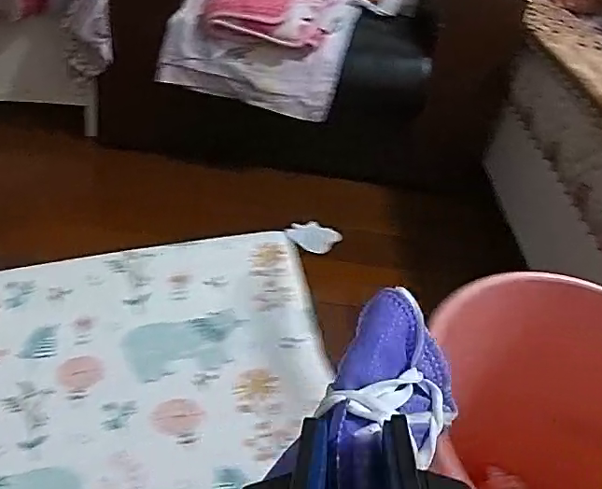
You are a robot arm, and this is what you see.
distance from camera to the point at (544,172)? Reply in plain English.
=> The depth of the point at (544,172) is 103.6 centimeters.
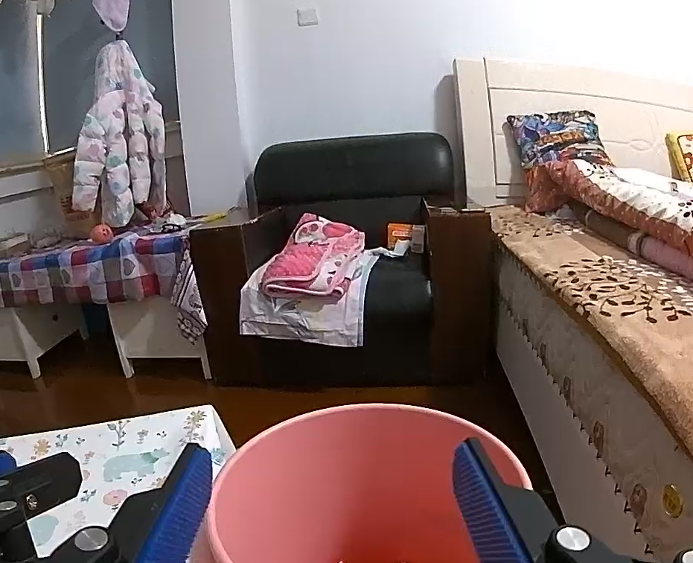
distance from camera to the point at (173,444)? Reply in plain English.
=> The depth of the point at (173,444) is 39.5 centimeters.
